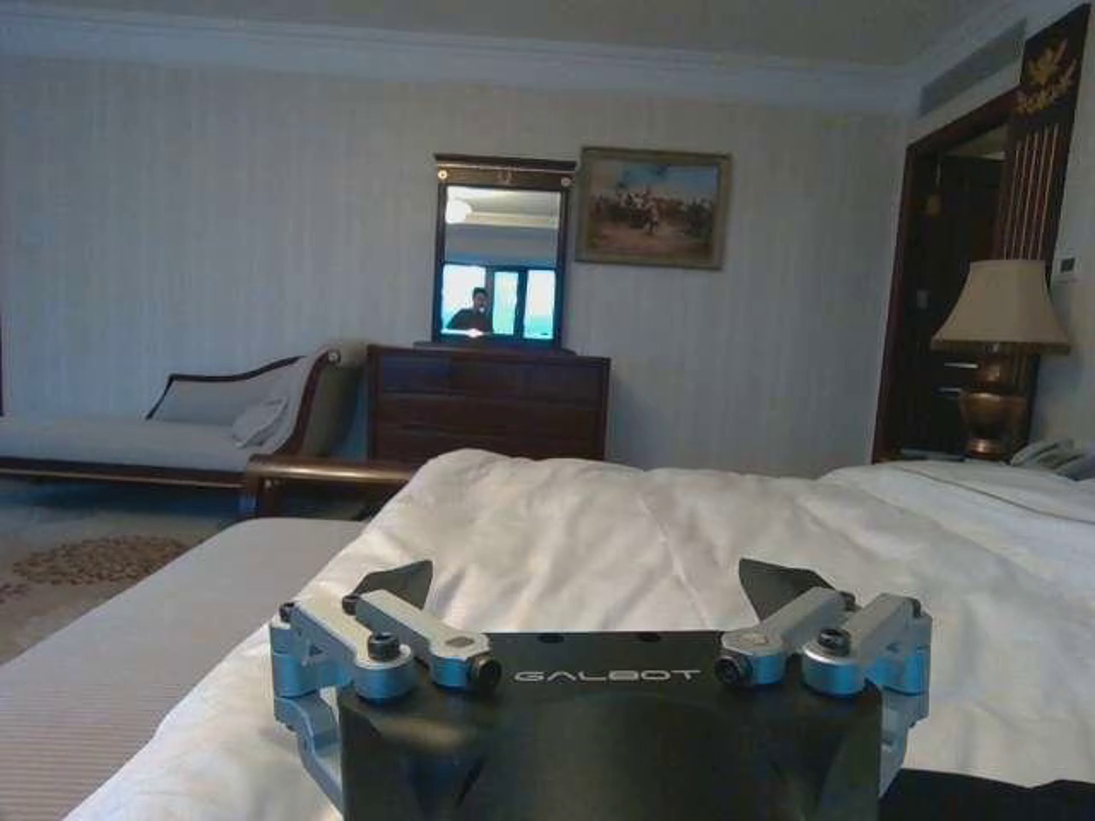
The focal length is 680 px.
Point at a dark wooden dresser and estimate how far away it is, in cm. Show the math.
Position in the image: (438, 401)
Endpoints: (369, 403), (606, 409)
Span in the image = √((606 - 369)² + (409 - 403)²) = 237 px
True span ≈ 113.2 cm
Distance from the camera = focal length × true span / span in the image = 680 × 113.2 / 237 = 324.8 cm
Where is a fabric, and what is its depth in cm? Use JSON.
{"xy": [560, 543], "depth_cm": 101.7}
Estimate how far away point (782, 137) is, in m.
3.61
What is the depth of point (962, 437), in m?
3.38
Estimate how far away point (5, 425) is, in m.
3.01
